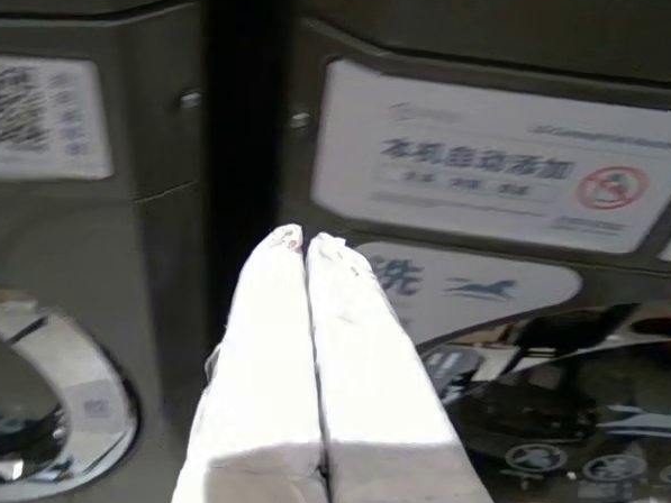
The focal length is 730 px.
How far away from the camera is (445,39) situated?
356 millimetres

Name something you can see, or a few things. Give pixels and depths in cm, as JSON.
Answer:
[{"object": "chrome washer doors", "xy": [662, 445], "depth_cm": 69.8}]

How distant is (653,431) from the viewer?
2.222 feet

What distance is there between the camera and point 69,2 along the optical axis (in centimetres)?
34.6

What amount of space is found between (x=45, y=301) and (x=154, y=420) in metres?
0.226

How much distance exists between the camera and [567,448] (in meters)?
0.707

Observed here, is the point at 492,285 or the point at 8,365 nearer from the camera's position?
the point at 492,285

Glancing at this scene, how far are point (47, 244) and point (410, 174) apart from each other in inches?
9.77

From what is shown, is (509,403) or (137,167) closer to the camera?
(137,167)

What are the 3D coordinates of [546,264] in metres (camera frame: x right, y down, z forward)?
(0.128, 0.009, 0.477)

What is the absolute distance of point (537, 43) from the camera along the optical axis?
35.5 centimetres

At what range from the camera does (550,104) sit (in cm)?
38.2

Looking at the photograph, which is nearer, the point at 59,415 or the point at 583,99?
the point at 583,99

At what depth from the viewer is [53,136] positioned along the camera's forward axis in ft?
1.345

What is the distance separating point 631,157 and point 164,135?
0.255m

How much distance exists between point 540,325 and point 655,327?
3.10 inches

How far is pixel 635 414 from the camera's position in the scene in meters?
0.660

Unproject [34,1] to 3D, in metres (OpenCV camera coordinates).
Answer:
(-0.144, -0.120, 0.344)
